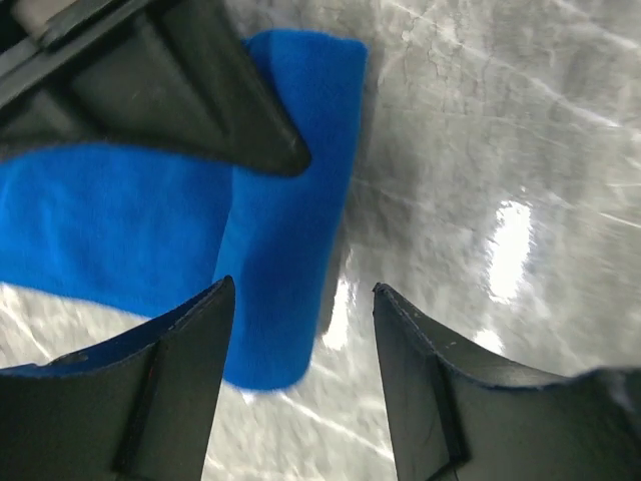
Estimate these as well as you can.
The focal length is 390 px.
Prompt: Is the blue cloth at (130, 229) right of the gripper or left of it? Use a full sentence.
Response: From the hand's current position, the blue cloth at (130, 229) is to the left.

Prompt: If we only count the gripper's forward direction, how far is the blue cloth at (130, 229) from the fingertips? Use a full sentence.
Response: The blue cloth at (130, 229) lies ahead of the gripper tips, along the gripper axis, by 2.6 in.

